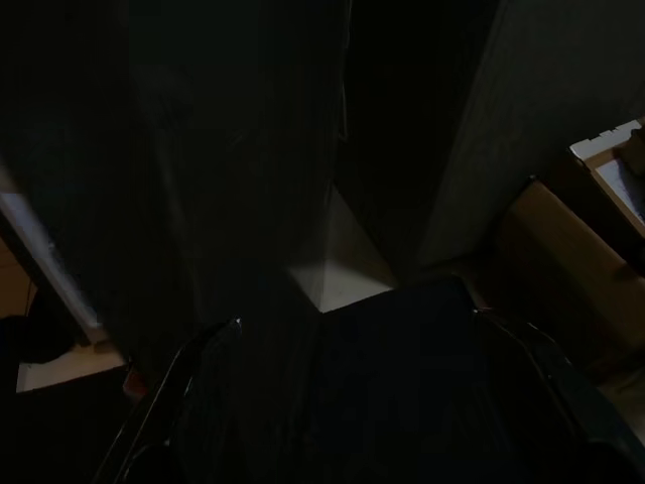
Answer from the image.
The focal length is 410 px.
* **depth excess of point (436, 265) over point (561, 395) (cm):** 91.3
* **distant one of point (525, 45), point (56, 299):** point (56, 299)
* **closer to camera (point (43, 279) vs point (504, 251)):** point (43, 279)
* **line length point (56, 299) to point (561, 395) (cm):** 92.2
